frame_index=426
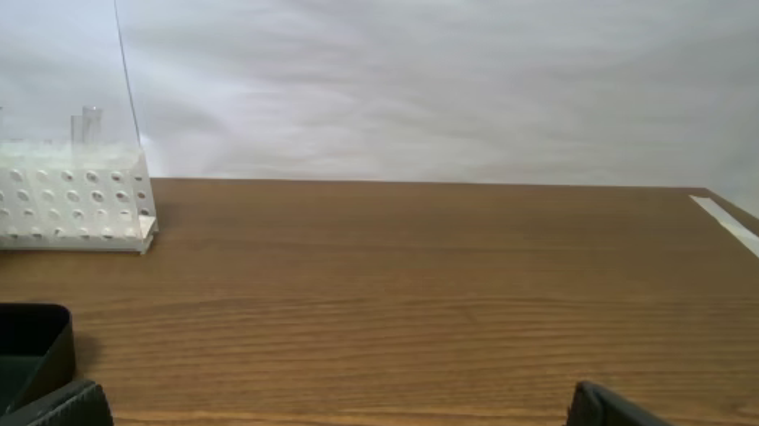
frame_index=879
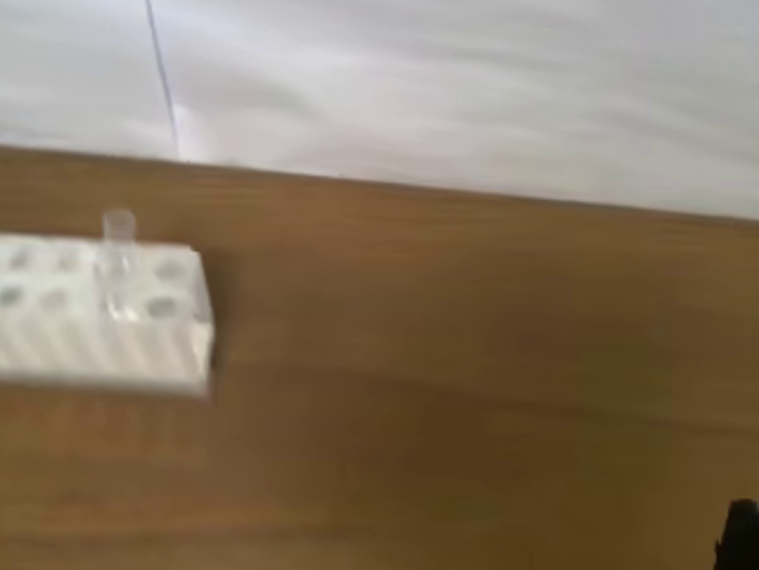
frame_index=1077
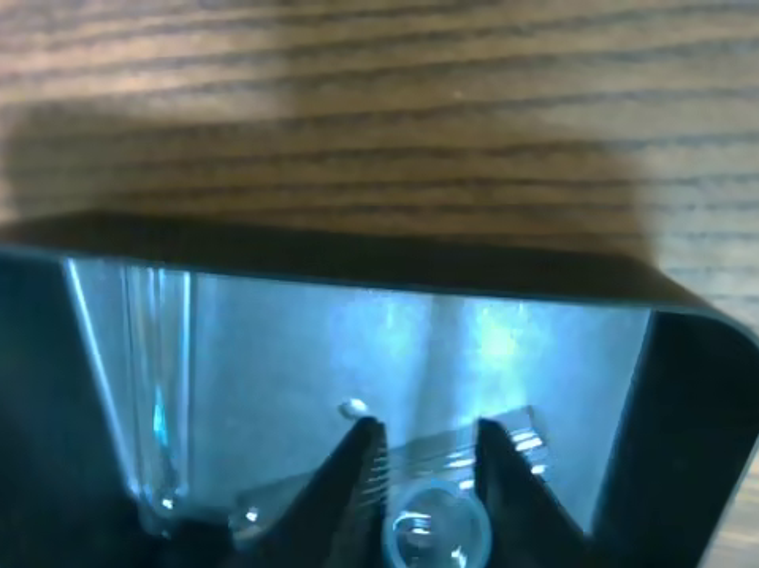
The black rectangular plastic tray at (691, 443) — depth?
4.8 inches.
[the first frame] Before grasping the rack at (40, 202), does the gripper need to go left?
Yes.
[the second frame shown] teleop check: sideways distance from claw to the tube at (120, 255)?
5.1 inches to the left.
